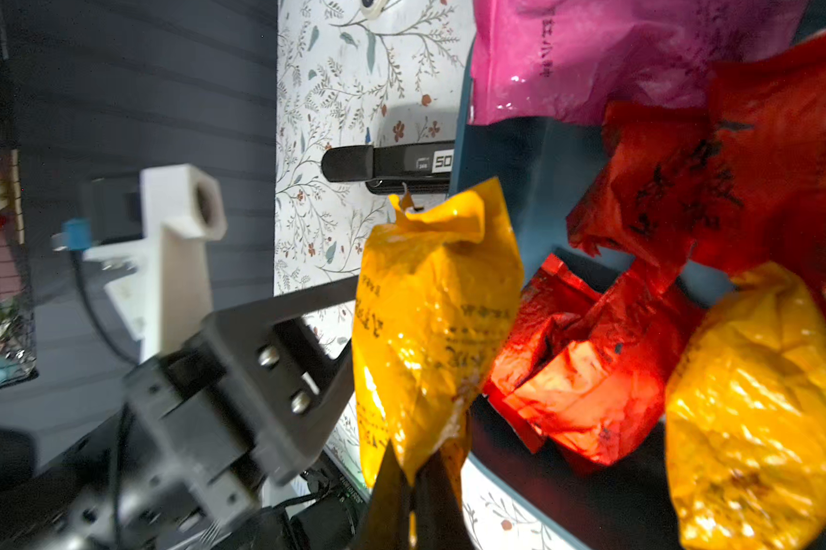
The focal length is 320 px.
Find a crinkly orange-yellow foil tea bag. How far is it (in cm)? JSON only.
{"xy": [433, 325], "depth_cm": 7.1}
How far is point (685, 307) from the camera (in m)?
0.15
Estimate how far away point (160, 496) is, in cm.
13.2
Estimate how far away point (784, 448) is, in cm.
10.2
